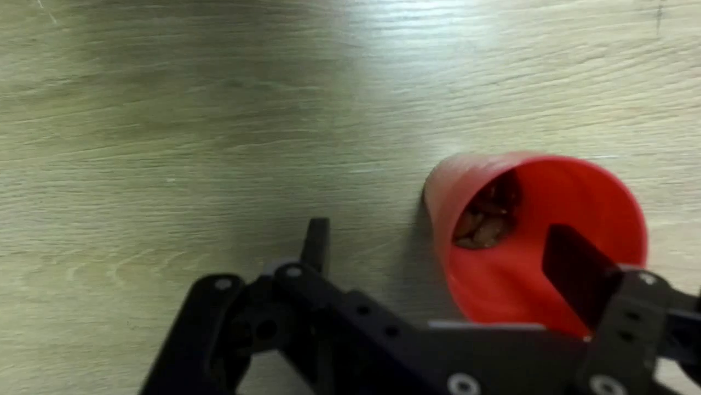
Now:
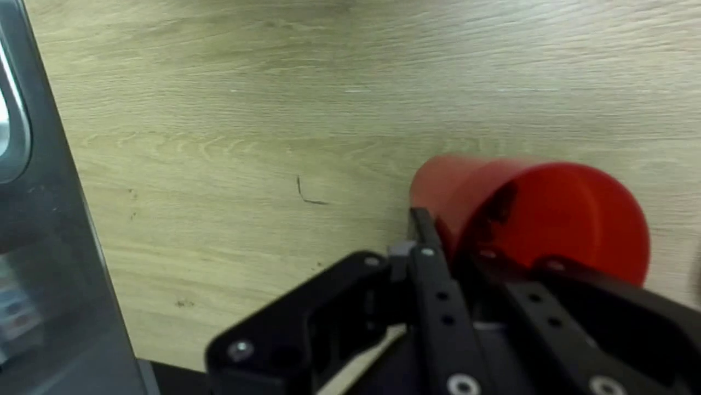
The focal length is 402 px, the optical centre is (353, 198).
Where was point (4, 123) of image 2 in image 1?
out of view
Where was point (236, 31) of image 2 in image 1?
[178, 95]
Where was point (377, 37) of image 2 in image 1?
[392, 100]
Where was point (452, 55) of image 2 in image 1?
[492, 119]
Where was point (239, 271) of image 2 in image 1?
out of view
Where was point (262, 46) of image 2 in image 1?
[220, 115]
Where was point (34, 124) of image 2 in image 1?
out of view
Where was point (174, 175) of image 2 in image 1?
[57, 318]
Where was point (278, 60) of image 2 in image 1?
[246, 134]
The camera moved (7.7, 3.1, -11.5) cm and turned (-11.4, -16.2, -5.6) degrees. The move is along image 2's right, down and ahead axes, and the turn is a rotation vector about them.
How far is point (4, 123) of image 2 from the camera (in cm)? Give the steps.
Match in image 1: out of view, so can't triangulate
Depth: about 49.6 cm
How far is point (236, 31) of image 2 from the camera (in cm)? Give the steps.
Match in image 1: (178, 95)
Lens distortion: small
With the camera's turn undone = (178, 95) rotated by (11.4, 16.2, 5.6) degrees = (308, 4)
Disparity in x = 308 - 236 = 72 px
Pixels from centre = 308 - 353 = -45 px
Depth = (focal length * move right - pixels from centre * move ahead) / disparity = (402 * 7.7 - (-45) * (-11.5)) / 72 = (3095.4 - 517.5) / 72 = 2577.9 / 72 = 35.8 cm
